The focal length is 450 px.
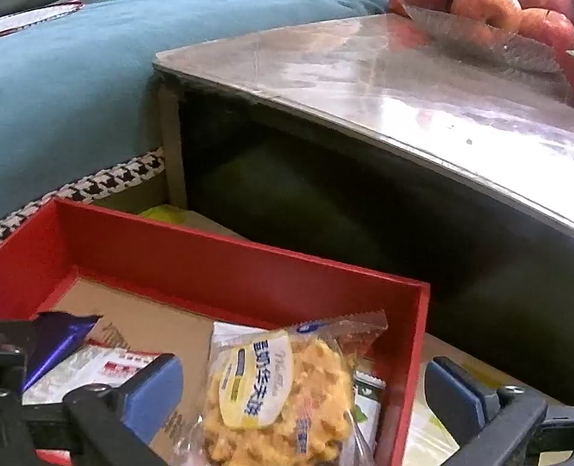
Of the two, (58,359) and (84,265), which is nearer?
(58,359)

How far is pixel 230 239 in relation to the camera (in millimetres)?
284

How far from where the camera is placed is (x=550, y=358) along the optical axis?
24.6cm

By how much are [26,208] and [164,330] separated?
5.59 inches

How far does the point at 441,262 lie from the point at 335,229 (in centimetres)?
8.2

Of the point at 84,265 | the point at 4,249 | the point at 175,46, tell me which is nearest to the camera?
the point at 4,249

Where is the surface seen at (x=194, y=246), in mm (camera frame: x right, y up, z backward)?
(-61, -9, -294)

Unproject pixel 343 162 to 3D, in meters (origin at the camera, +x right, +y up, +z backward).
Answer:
(0.035, 0.044, -0.277)

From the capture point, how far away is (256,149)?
1.070 ft

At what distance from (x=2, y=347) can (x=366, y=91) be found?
27.3 centimetres

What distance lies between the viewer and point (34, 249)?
0.301 m

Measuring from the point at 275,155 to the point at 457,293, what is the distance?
0.511 ft

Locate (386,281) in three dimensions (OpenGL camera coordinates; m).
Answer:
(0.058, -0.028, -0.258)

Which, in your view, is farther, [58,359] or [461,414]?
[58,359]

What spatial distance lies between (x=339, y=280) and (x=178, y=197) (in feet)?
0.737

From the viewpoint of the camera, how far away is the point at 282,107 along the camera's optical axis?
27.9cm

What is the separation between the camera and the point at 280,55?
36.5cm

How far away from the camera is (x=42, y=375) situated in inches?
8.85

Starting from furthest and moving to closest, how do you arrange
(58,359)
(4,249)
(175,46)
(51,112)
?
(175,46), (51,112), (4,249), (58,359)

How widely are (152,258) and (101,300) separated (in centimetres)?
5.8

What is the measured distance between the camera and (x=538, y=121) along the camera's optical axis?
0.998 ft

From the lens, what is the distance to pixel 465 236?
24.6 cm

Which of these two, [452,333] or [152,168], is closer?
[452,333]
